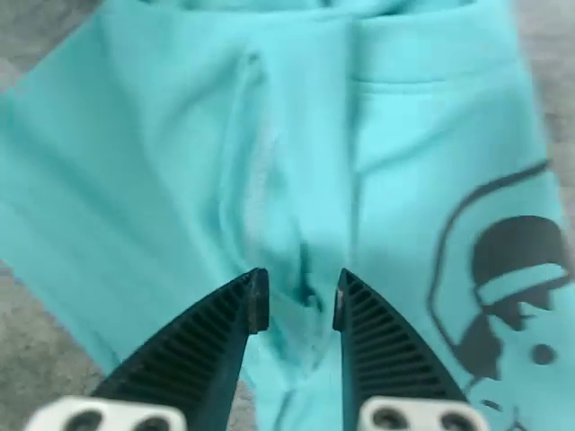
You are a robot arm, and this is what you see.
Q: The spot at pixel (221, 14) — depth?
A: Roughly 0.139 m.
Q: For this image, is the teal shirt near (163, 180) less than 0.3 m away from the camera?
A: Yep.
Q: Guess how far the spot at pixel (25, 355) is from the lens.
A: Roughly 0.171 m.
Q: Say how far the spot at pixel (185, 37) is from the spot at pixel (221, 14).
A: Roughly 0.014 m.
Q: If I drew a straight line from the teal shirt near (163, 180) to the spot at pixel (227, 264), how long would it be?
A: Roughly 0.040 m.
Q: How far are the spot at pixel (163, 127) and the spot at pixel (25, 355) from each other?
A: Roughly 0.114 m.
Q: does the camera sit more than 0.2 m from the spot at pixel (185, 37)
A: Nope.
